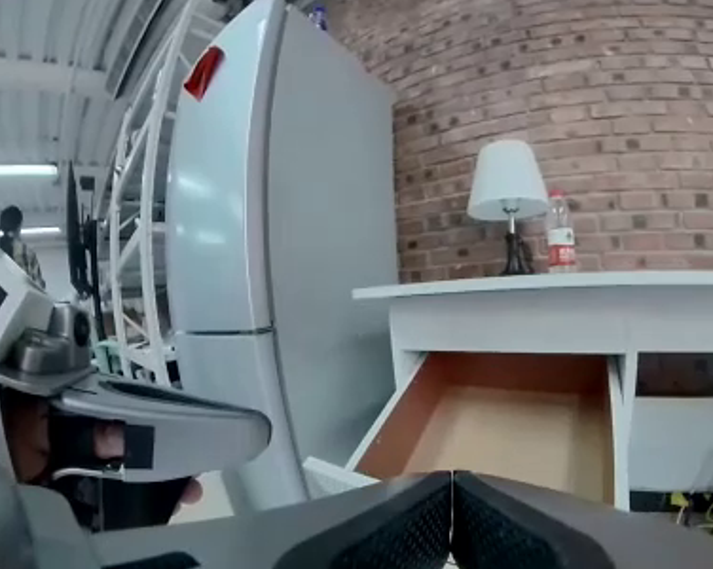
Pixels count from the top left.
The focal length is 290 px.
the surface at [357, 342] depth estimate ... 782 mm
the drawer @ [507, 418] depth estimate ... 360 mm
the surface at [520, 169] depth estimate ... 585 mm
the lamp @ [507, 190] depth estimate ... 581 mm
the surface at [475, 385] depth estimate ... 449 mm
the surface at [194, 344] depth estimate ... 740 mm
